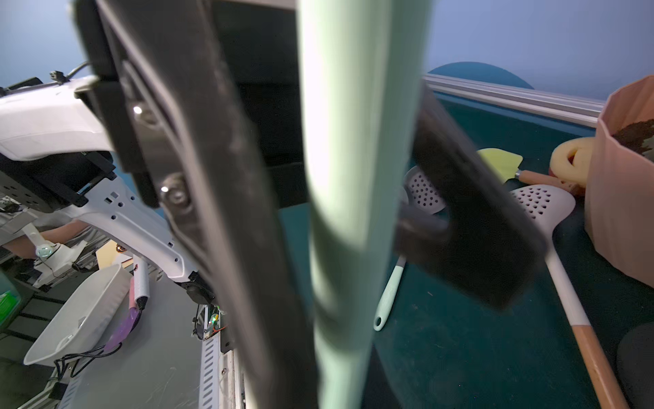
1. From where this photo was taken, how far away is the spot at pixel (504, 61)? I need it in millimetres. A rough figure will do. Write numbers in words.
Five hundred twenty-one millimetres.
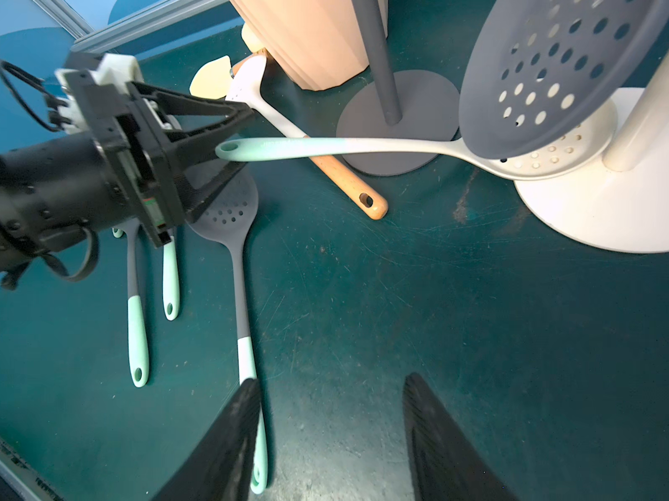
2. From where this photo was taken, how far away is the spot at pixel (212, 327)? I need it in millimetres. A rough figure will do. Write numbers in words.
Three hundred eleven millimetres.
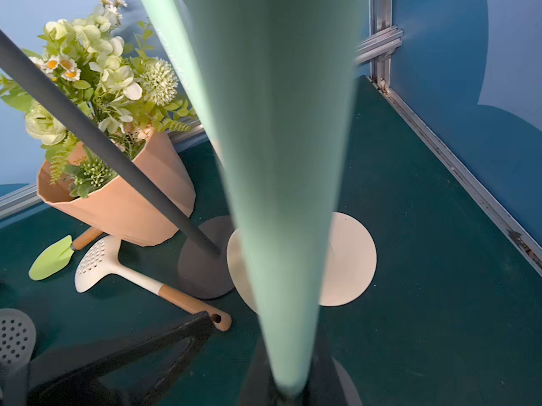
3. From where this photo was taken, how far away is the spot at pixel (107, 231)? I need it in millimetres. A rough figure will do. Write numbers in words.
Four hundred eighty-three millimetres.
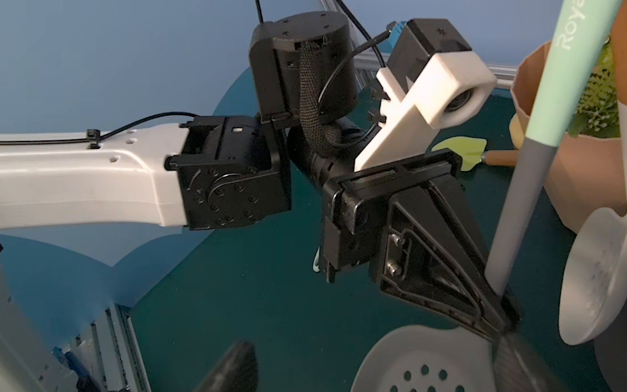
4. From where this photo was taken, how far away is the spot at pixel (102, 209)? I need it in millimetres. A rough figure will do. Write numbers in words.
Two hundred ninety-three millimetres.
